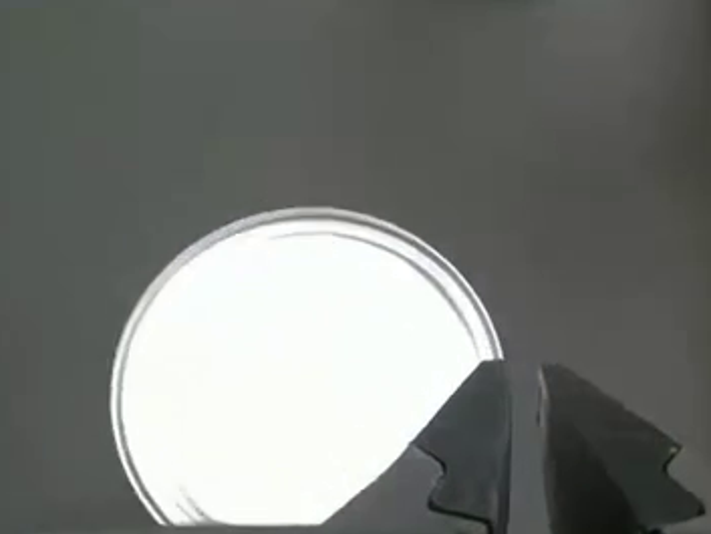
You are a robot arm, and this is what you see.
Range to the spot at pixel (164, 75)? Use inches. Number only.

10.9

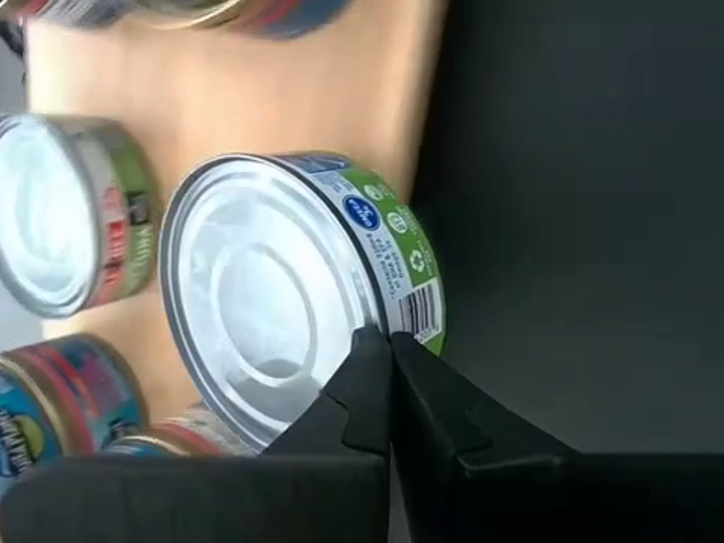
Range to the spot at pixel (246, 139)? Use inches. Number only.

6.9

